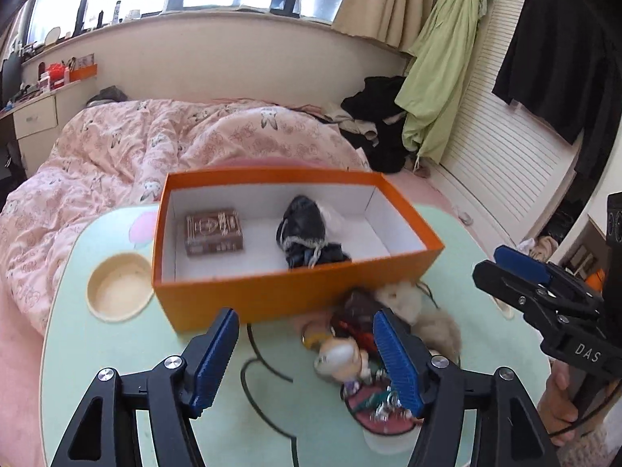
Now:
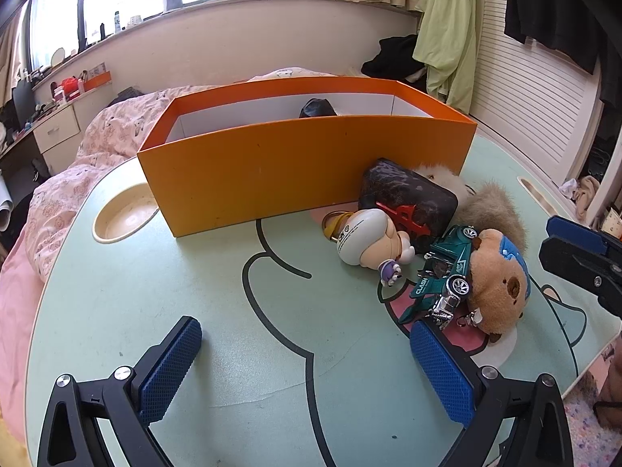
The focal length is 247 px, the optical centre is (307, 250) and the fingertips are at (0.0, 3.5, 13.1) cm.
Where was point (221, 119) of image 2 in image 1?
[211, 199]
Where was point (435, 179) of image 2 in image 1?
[396, 298]
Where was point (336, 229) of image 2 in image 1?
[314, 345]
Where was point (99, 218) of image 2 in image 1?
[91, 284]
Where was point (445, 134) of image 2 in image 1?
[415, 261]
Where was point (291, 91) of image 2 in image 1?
[281, 179]
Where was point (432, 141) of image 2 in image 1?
[400, 265]
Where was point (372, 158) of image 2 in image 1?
[348, 286]
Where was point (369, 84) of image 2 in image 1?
[353, 177]
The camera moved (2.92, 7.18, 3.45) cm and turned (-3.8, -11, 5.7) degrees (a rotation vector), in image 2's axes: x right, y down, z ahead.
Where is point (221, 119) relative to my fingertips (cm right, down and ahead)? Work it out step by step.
Match in image 1: (211, 199)
Lens distortion: too large to triangulate
Depth ≈ 21.1 cm
Right of the camera ≈ -8.6 cm
Down from the camera ≈ -13.0 cm
From the fingertips = (right, down, depth) − fingertips = (-8.6, -13.0, 21.1) − (0.0, 3.5, 13.1) = (-8.6, -16.5, 8.0) cm
Between the fingers? no
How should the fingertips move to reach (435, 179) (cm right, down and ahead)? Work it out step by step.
Match in image 1: (396, 298)
Lens distortion: too large to triangulate
Depth ≈ 16.2 cm
Right of the camera ≈ 9.6 cm
Down from the camera ≈ -5.3 cm
From the fingertips = (right, down, depth) − fingertips = (9.6, -5.3, 16.2) − (0.0, 3.5, 13.1) = (9.6, -8.8, 3.1) cm
Between the fingers? no
